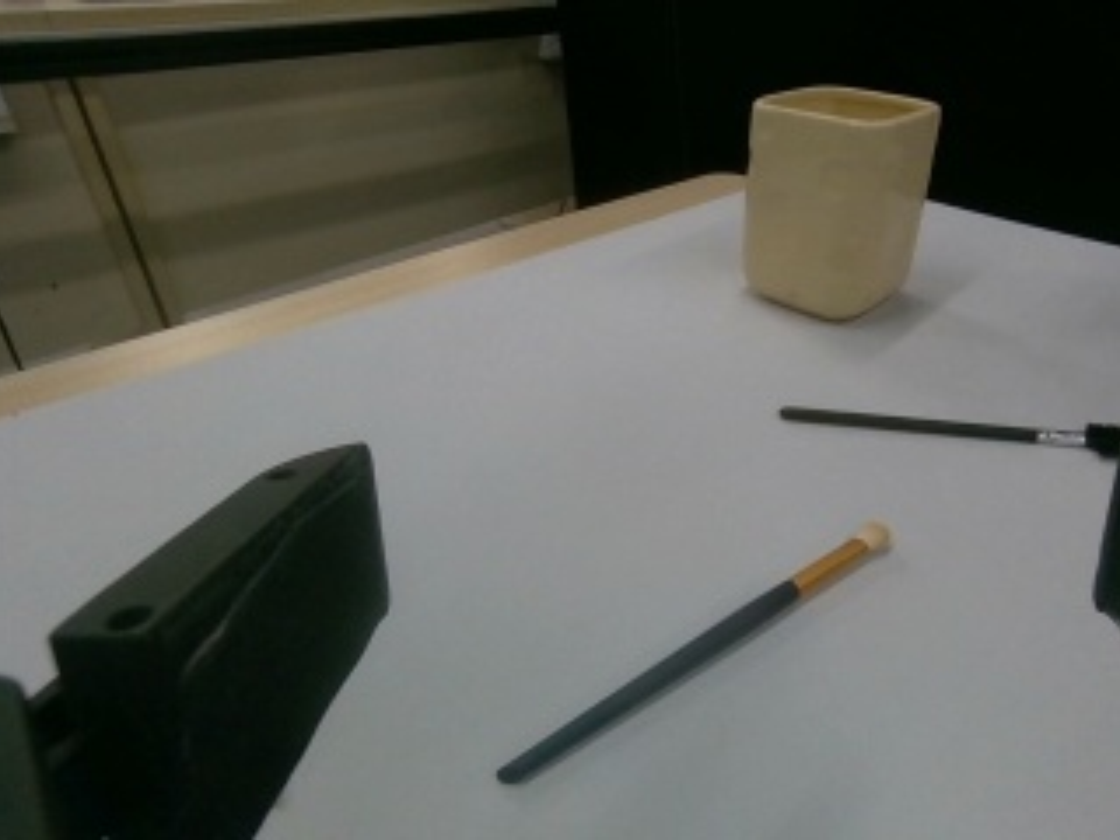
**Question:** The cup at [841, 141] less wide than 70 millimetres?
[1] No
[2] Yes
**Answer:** [1]

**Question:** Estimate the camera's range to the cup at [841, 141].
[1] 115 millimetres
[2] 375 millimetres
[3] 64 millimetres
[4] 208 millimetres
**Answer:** [2]

